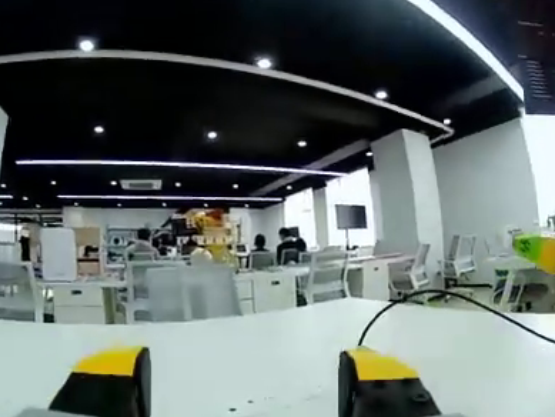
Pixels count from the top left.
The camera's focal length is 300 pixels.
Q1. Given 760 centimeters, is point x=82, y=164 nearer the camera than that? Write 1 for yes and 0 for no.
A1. 1

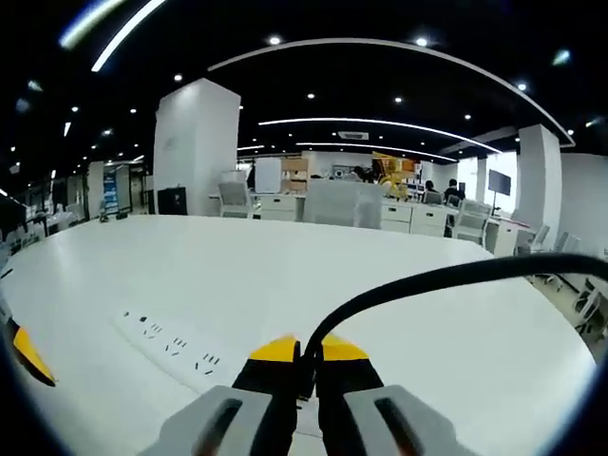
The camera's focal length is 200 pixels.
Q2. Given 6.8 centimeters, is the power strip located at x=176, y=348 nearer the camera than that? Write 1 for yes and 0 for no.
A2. 0

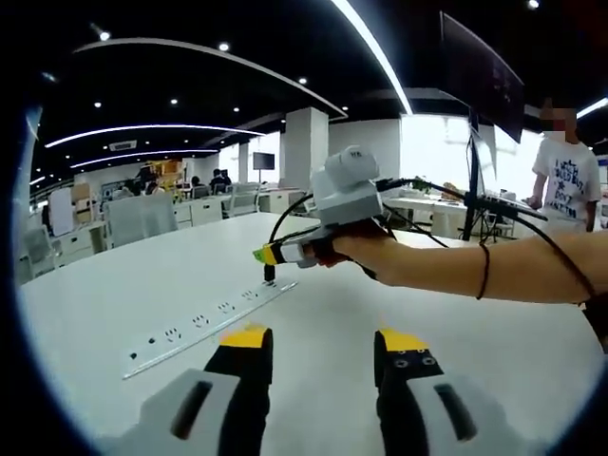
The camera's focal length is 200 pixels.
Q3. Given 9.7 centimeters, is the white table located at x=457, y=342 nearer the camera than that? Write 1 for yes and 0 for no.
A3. 0

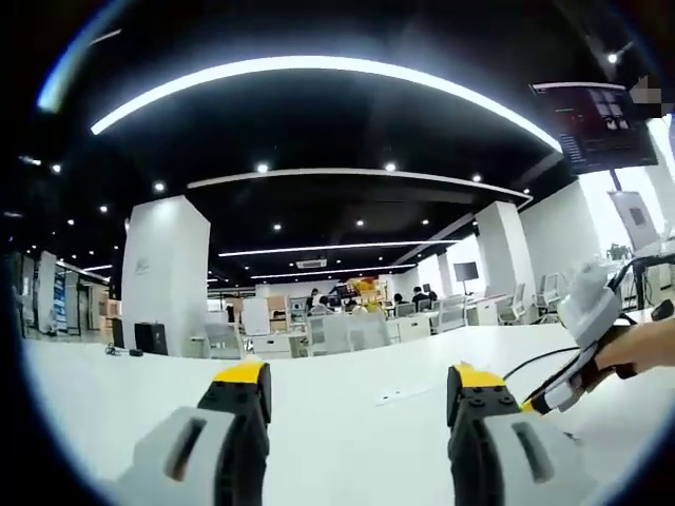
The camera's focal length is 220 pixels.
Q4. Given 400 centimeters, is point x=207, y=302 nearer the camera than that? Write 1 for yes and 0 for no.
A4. 1

